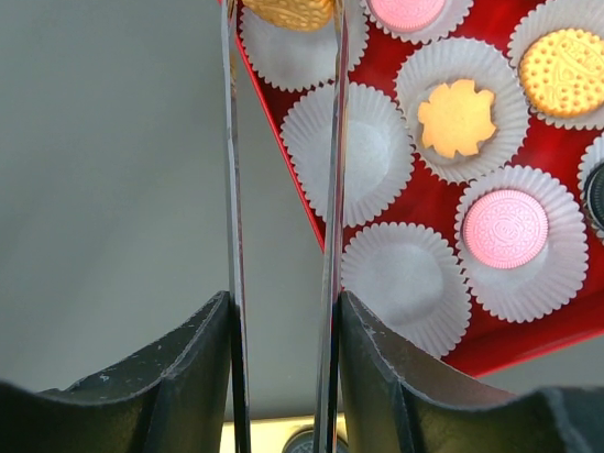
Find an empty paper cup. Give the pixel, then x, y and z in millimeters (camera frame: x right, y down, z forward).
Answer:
(287, 57), at (-8, -95, 245)

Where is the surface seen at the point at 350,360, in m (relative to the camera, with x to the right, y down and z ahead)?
(0.013, 0.035, 0.111)

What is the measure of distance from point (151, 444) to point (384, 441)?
0.04m

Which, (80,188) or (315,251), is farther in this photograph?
(80,188)

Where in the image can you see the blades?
(346, 152)

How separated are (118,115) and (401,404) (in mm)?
280

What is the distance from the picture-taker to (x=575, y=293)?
0.22 meters

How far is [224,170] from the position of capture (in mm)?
275

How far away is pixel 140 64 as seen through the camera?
28.5cm

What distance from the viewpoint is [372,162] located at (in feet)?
0.81

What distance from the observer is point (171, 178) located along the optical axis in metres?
0.28

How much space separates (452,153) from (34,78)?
28.0 centimetres

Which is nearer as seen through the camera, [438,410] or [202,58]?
[438,410]

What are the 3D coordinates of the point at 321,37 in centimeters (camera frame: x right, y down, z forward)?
(1.1, -10.6, 24.6)

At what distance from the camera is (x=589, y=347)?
24.5cm

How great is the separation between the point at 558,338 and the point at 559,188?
0.08 metres

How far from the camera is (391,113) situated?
237 mm

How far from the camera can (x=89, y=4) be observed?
11.47 inches

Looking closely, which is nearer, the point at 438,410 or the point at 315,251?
the point at 438,410
